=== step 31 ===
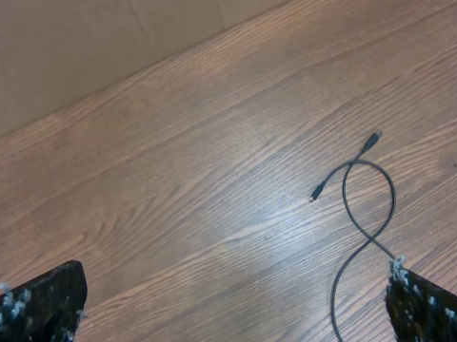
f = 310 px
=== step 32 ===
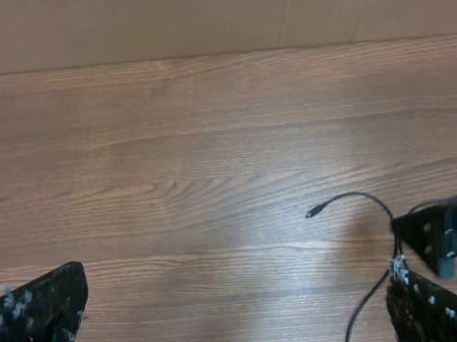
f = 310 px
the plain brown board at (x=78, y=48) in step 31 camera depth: 527 millimeters
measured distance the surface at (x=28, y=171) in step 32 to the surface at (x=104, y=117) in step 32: 165 millimeters
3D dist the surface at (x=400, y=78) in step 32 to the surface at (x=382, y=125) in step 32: 112 millimeters
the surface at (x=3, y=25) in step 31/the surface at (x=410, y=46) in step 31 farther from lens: the surface at (x=410, y=46) in step 31
